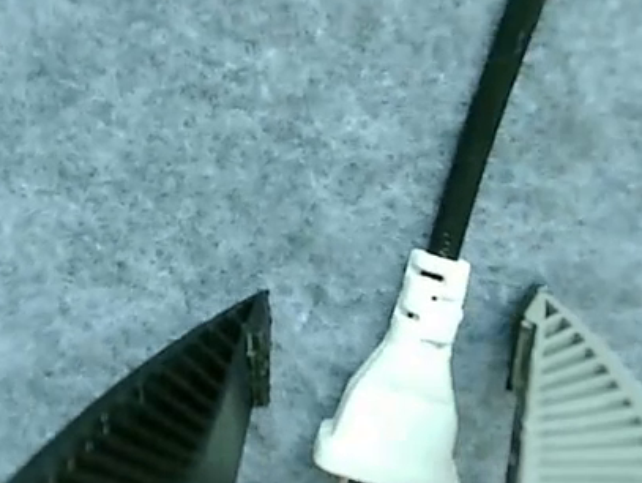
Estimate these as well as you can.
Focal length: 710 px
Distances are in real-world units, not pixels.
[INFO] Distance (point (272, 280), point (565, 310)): 4.9 centimetres.
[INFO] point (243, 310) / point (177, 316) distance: 1.6 centimetres.
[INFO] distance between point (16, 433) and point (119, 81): 7.1 centimetres.
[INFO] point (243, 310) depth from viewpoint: 12.0 centimetres.
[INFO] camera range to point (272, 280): 12.6 centimetres.
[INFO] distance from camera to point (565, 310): 11.5 centimetres.
